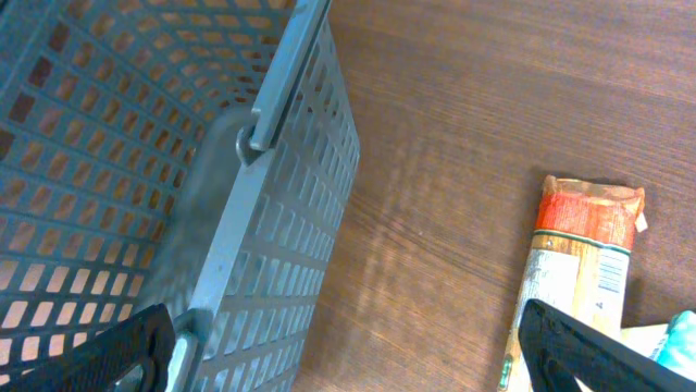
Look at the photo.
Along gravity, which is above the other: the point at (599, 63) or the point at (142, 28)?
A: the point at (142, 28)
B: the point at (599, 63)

A

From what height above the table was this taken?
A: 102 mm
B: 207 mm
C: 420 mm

C

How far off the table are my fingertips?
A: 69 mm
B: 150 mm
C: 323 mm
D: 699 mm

C

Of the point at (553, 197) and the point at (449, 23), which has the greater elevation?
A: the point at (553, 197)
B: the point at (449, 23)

A

